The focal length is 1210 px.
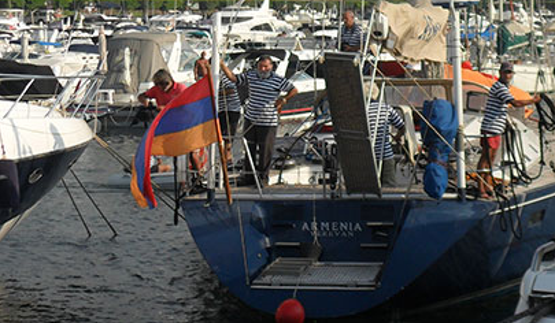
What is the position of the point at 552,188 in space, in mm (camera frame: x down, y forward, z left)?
(275, 12825, -2873)

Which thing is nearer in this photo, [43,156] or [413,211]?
[413,211]

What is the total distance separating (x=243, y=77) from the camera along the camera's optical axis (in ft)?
44.7

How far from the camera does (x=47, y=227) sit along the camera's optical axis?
16995 mm

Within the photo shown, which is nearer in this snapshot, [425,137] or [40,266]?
[425,137]

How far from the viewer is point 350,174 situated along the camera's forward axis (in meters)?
11.2

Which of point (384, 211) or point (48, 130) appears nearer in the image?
point (384, 211)

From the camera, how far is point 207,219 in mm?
11545

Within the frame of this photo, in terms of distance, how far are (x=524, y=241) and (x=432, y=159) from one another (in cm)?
151

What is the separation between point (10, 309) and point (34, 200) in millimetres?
1635

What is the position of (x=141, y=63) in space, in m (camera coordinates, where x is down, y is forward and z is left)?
(-2.48, 30.42, 3.43)

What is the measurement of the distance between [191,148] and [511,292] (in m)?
4.29

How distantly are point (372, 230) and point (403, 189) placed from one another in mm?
492

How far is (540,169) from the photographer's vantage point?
43.1 feet

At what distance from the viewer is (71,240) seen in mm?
16259

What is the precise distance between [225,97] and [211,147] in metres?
1.09

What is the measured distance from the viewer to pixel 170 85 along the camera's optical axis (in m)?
16.0

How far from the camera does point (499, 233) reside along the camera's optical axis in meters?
11.9

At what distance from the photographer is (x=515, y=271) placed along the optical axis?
507 inches

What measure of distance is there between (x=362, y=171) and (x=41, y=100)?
11.6m

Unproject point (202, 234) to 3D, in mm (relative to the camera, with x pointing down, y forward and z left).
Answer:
(704, 11619, 724)
